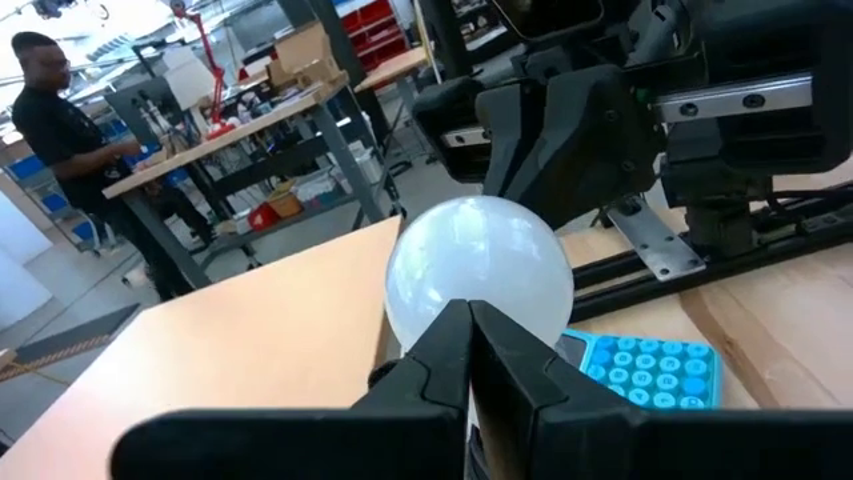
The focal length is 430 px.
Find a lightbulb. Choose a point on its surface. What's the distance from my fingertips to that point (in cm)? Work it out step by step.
Where the fingertips would meet: at (470, 319), depth ~ 11.0 cm
Lightbulb: at (477, 251), depth ~ 12.2 cm
Ahead = object depth - fingertip depth = 12.2 - 11.0 = 1.2 cm
Right of the fingertips ~ 0.3 cm
Down from the fingertips ~ -1.7 cm
Total distance = sqrt(ahead**2 + right**2 + down**2) = sqrt(1.2**2 + 0.3**2 + (-1.7)**2) = 2.1 cm
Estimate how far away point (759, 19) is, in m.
0.133
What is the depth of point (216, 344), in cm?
77.8
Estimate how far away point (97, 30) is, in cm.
400.0
